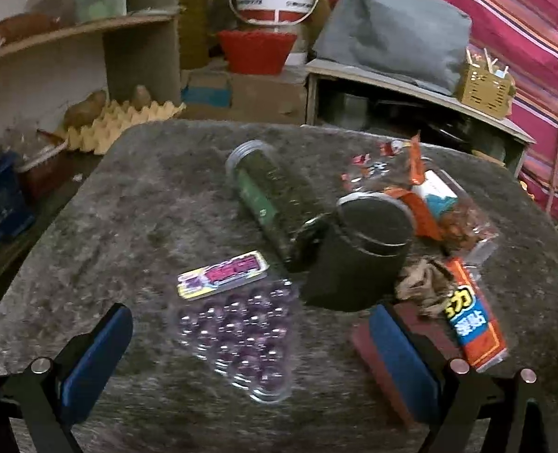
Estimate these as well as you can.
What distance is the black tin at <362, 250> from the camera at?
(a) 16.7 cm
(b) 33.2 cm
a
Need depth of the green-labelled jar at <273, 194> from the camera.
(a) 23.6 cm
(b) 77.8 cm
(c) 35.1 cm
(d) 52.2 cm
a
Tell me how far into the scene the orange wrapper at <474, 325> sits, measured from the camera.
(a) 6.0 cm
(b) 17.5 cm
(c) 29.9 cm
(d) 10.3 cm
b
